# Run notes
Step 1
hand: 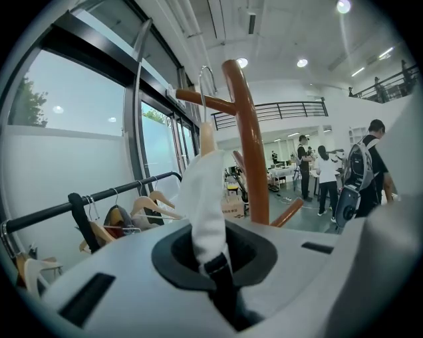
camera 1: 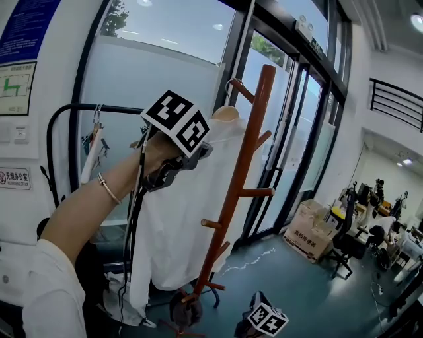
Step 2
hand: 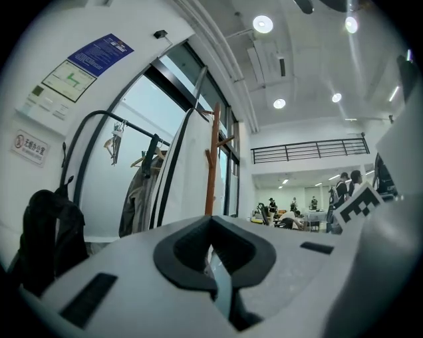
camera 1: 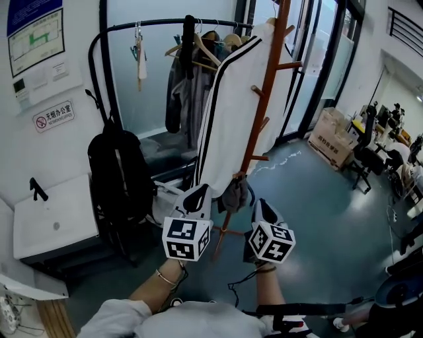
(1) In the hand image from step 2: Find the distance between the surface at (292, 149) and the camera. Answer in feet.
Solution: 12.3 feet
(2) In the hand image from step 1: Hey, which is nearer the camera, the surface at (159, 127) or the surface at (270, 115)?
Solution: the surface at (159, 127)
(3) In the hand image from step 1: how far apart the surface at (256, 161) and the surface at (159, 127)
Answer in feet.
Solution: 4.3 feet
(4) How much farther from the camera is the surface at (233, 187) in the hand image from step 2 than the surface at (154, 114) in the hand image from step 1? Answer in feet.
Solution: 6.4 feet
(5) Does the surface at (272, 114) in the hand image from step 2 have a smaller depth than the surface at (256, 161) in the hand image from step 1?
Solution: no
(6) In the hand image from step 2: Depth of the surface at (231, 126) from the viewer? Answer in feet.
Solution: 11.5 feet
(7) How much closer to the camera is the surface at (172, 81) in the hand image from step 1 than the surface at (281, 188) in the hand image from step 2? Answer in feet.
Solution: 9.7 feet
